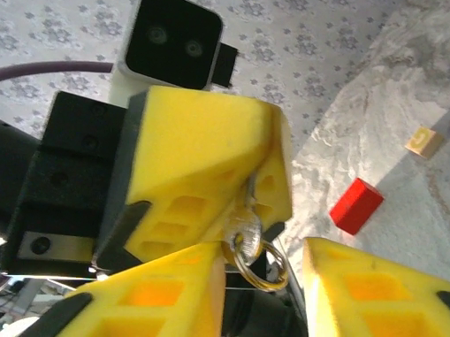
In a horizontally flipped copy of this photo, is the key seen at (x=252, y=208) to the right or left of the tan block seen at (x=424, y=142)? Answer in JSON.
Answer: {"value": "right"}
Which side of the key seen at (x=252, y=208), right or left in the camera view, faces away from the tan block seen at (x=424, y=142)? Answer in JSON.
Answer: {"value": "left"}
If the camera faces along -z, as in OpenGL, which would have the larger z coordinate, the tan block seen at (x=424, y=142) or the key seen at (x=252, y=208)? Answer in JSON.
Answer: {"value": "the key"}
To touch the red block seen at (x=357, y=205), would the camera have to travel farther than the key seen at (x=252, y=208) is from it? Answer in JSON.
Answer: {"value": "yes"}
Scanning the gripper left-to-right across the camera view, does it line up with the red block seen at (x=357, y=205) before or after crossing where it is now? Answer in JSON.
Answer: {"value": "after"}
